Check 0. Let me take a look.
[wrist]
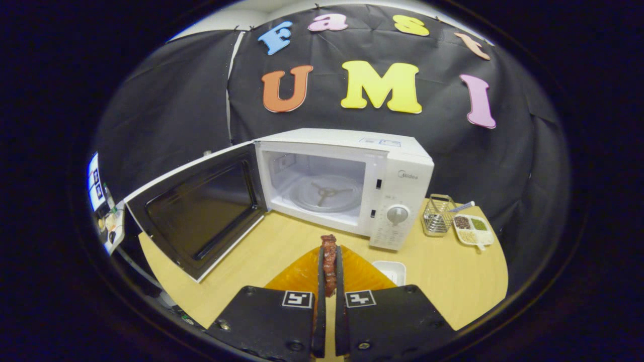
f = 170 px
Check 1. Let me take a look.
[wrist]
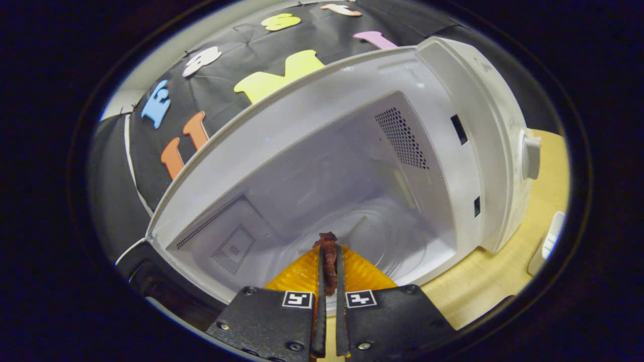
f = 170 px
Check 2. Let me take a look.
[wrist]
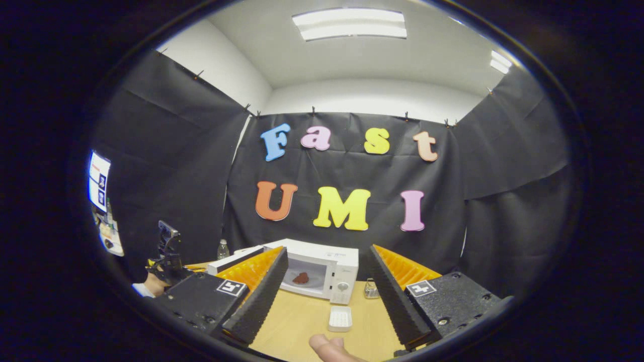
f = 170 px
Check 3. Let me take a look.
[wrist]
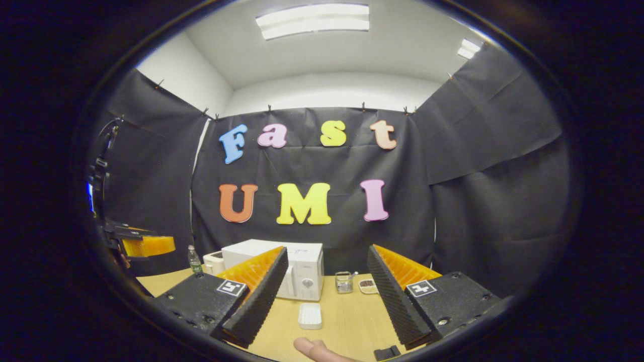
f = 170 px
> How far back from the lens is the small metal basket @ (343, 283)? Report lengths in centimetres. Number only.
62.1
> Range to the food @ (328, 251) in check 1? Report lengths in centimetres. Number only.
12.8
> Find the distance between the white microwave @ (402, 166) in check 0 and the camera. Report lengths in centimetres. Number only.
24.3
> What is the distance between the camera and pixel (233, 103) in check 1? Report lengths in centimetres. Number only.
44.3
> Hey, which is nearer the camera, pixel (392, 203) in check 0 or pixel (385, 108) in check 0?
pixel (392, 203) in check 0
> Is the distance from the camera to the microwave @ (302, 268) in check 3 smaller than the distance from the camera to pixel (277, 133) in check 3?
Yes.
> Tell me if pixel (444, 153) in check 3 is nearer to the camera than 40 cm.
No.
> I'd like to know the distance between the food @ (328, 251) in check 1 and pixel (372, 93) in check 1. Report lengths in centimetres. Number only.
13.7
